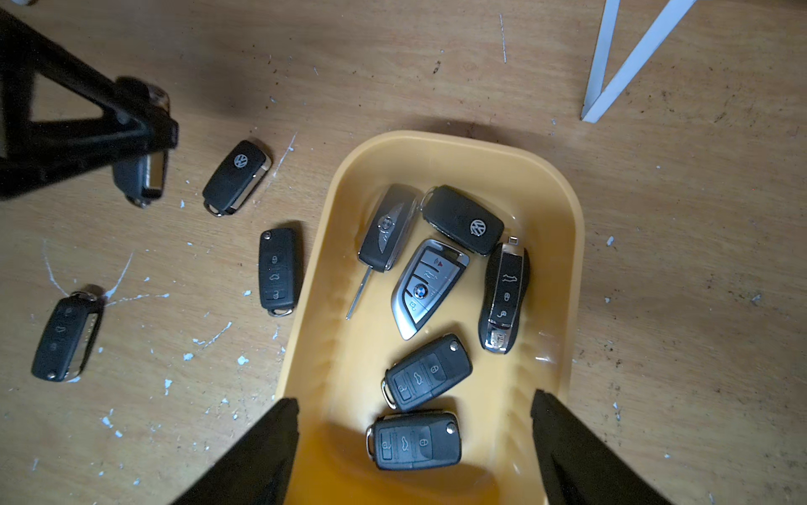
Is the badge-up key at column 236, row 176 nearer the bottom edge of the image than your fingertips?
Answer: No
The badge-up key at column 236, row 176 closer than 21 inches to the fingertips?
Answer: Yes
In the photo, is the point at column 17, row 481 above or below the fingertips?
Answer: Below
